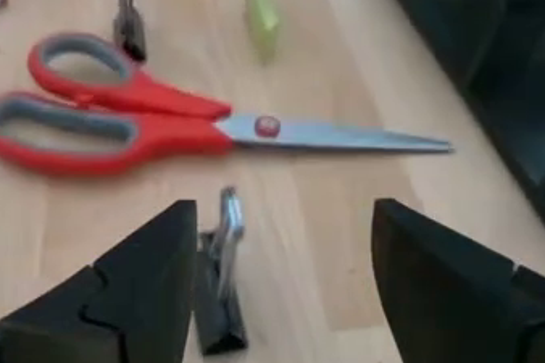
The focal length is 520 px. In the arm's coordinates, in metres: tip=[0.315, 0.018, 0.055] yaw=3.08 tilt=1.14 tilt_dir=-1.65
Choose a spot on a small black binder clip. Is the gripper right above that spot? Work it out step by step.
Small black binder clip: at (224, 275)
Where the gripper would land: (257, 353)
Gap right in the image ≈ -0.011 m
Gap up in the image ≈ 0.020 m
Image right, in the arm's axes = (cos(yaw), sin(yaw)) = (cos(3.08), sin(3.08)) = (-0.998, 0.062)
Image up, in the arm's axes = (-sin(yaw), cos(yaw)) = (-0.062, -0.998)
Move = gap right * image right + gap up * image up = -0.011 * (-0.998, 0.062) + 0.020 * (-0.062, -0.998) = (0.010, -0.021) m
New position = tip + move = (0.315, 0.018) + (0.010, -0.021) = (0.325, -0.003) m
Length of the move = sqrt(0.010^2 + (-0.021)^2) = 0.023 m
Lined up (within 0.02 m)? 0.023 >= 0.02, so no
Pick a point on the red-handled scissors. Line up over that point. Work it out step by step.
Red-handled scissors: at (149, 121)
Where the gripper would land: (257, 353)
Gap right in the image ≈ -0.042 m
Gap up in the image ≈ 0.086 m
Image right, in the arm's axes = (cos(yaw), sin(yaw)) = (cos(3.08), sin(3.08)) = (-0.998, 0.062)
Image up, in the arm's axes = (-sin(yaw), cos(yaw)) = (-0.062, -0.998)
Move = gap right * image right + gap up * image up = -0.042 * (-0.998, 0.062) + 0.086 * (-0.062, -0.998) = (0.037, -0.088) m
New position = tip + move = (0.315, 0.018) + (0.037, -0.088) = (0.352, -0.070) m
Length of the move = sqrt(0.037^2 + (-0.088)^2) = 0.095 m
Lined up before the move (within 0.02 m)? 0.095 >= 0.02, so no
